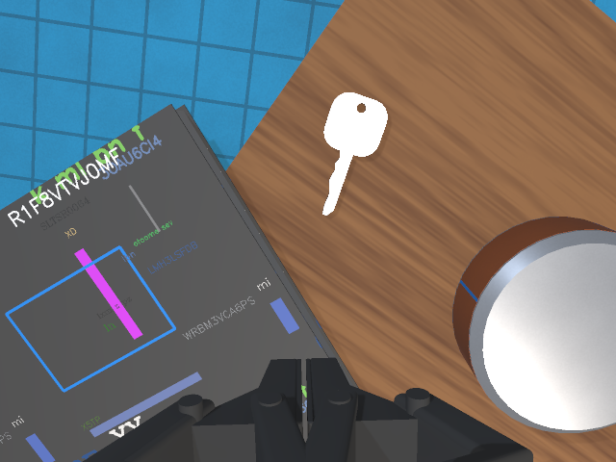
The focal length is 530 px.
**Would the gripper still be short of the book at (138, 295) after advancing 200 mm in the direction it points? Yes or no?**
no

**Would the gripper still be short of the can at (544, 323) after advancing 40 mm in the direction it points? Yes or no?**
yes

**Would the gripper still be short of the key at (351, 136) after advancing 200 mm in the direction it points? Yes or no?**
no

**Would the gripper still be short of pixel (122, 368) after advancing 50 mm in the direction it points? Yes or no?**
yes

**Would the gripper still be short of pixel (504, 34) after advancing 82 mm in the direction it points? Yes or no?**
yes

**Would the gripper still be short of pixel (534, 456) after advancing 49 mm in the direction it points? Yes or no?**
yes

